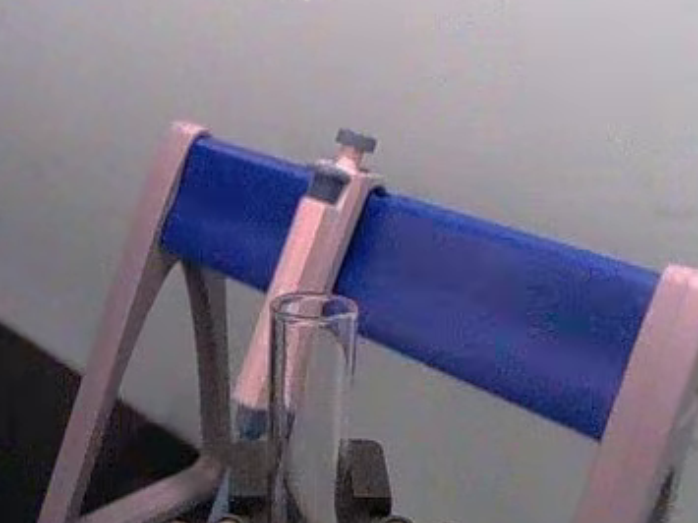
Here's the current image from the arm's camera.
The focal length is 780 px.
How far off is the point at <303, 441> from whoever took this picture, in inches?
about 5.5 in
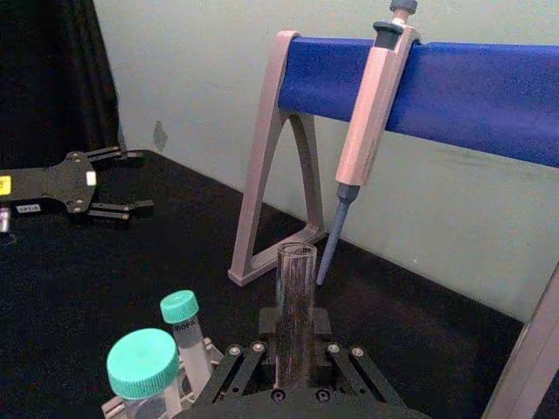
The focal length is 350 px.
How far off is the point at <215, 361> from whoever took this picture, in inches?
about 9.4 in
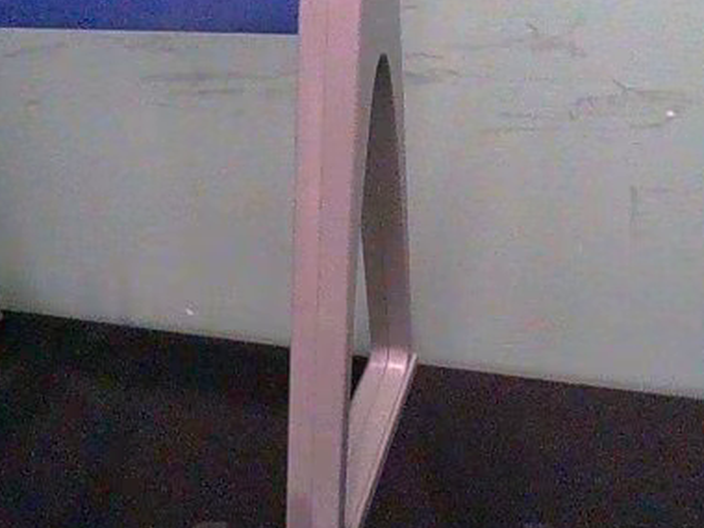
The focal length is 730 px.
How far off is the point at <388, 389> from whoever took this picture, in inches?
about 14.7 in
